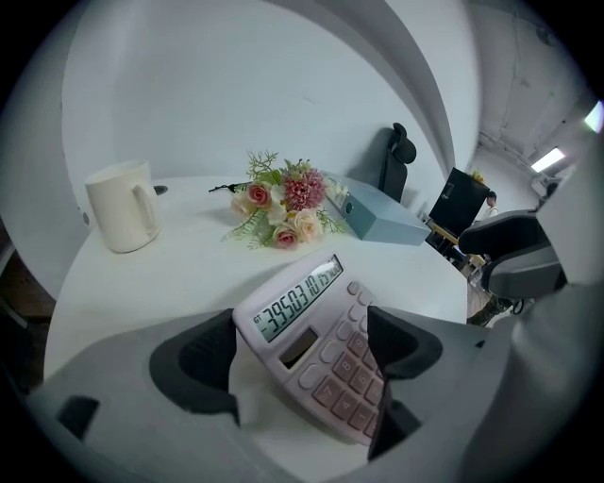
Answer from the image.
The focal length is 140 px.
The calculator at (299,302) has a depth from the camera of 99 millimetres.
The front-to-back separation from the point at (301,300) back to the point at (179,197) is 132 millimetres.
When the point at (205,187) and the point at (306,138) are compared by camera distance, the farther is the point at (306,138).
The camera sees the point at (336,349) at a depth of 87 millimetres.
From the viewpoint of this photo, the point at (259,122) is 366 millimetres away.
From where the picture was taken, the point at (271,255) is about 184 millimetres away.
